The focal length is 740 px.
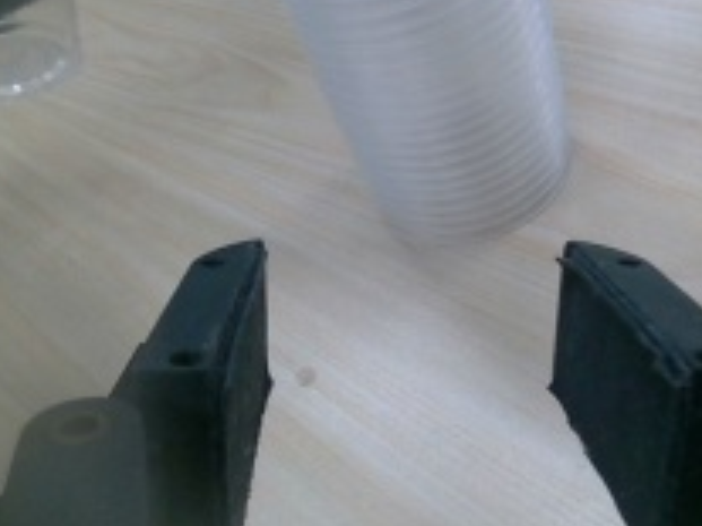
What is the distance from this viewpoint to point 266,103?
328 mm

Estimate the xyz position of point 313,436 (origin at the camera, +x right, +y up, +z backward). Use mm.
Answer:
(-11, -49, -210)

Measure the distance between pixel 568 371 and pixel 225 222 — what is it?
20.2 cm

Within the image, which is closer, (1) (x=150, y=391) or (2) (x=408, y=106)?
(1) (x=150, y=391)

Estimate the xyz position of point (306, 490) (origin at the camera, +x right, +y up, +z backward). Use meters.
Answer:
(-0.012, -0.061, -0.199)

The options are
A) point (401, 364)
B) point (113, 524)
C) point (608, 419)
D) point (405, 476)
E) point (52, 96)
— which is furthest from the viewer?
point (52, 96)

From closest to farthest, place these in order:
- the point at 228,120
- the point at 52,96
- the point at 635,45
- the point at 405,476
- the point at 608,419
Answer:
the point at 608,419, the point at 405,476, the point at 635,45, the point at 228,120, the point at 52,96

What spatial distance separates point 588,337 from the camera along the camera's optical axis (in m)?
0.092

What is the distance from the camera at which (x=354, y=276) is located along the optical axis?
0.244m

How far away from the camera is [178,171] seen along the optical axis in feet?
1.040

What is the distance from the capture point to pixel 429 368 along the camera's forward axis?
8.30 inches

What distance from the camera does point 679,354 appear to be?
0.073 metres

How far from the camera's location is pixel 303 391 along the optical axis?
221 millimetres

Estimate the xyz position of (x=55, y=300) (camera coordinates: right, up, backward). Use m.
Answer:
(-0.116, -0.015, -0.289)

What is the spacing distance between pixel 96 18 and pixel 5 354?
260 mm

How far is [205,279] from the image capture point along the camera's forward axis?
0.092 m

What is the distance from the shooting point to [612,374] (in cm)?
8.6

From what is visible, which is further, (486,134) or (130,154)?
(130,154)

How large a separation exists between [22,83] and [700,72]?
222 millimetres

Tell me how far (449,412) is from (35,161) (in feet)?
0.869

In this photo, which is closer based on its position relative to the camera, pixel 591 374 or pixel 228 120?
pixel 591 374

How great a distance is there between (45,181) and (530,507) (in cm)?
27.4

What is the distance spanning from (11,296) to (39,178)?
0.078 meters
